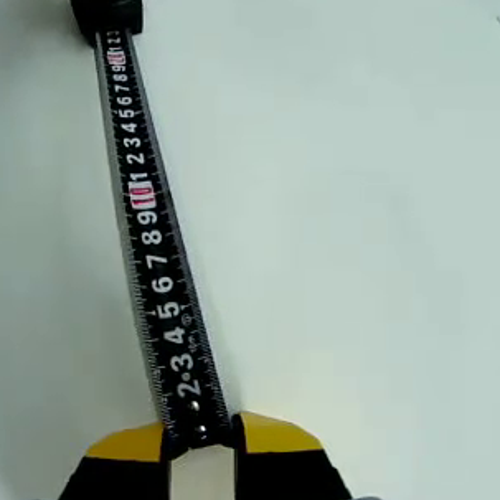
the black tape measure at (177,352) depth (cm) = 12.2
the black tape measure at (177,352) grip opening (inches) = 0.9
